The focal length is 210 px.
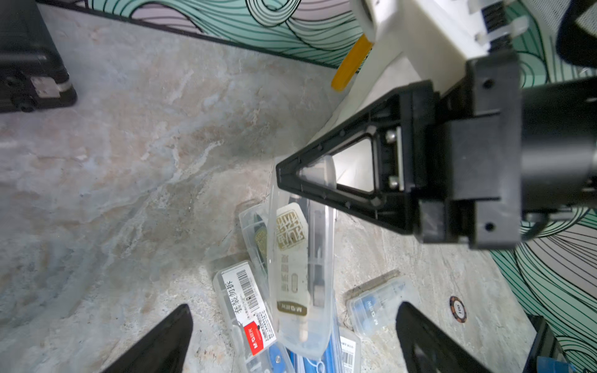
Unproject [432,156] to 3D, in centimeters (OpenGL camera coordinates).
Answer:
(6.1, 1.4, -9.2)

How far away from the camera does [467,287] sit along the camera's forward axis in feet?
1.390

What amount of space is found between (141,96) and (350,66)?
27.4cm

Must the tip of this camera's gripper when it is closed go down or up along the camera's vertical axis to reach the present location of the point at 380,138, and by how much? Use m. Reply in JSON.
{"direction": "up", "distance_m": 0.075}

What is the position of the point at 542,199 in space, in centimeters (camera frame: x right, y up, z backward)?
(10.5, -0.3, -8.8)

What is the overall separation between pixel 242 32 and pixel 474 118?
1.550 feet

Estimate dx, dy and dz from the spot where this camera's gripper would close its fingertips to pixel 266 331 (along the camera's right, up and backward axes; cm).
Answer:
(-2.8, -8.0, -11.2)

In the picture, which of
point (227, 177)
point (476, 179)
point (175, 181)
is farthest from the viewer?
point (227, 177)

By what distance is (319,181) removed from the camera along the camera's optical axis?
13.1 cm

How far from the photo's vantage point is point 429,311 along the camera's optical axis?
13.76 inches

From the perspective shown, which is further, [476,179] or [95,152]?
[95,152]

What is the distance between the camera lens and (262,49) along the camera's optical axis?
44.7 cm

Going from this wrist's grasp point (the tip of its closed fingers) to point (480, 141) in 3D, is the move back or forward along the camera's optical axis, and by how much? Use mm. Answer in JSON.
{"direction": "back", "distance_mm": 20}

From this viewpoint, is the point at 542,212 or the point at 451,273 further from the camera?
the point at 451,273

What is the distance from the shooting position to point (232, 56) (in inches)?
15.00

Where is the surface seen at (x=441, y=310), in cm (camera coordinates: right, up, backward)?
(25.6, -19.6, -36.4)

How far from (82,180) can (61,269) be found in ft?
0.262

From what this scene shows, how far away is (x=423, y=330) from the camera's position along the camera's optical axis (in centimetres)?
7.4

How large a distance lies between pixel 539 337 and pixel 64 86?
35.92 inches

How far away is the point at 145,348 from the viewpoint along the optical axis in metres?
0.067

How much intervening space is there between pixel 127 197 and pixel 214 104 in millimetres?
174

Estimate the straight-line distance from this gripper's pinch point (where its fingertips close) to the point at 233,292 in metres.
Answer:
0.138

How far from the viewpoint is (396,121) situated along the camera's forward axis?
0.099 meters

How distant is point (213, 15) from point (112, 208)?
0.358 m

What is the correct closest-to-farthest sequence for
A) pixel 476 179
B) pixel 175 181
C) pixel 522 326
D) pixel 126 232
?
pixel 476 179 < pixel 126 232 < pixel 175 181 < pixel 522 326

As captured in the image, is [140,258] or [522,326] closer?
[140,258]

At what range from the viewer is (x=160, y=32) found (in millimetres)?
329
